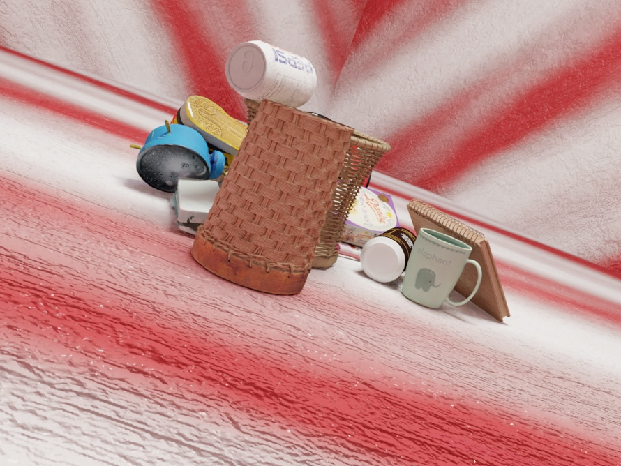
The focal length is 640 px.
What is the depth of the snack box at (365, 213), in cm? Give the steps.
Opposite edges: (380, 193), (359, 247)
Physical size ≈ 10.5 cm
Apparent size = √((380 - 359)² + (247 - 193)²) = 58 px
Distance = focal length × physical size / apparent size = 640 × 10.5 / 58 = 115.9 cm
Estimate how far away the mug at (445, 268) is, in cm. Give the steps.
Opposite edges: (407, 260), (479, 286)
Physical size ≈ 11.4 cm
Apparent size = √((479 - 407)² + (286 - 260)²) = 77 px
Distance = focal length × physical size / apparent size = 640 × 11.4 / 77 = 94.8 cm
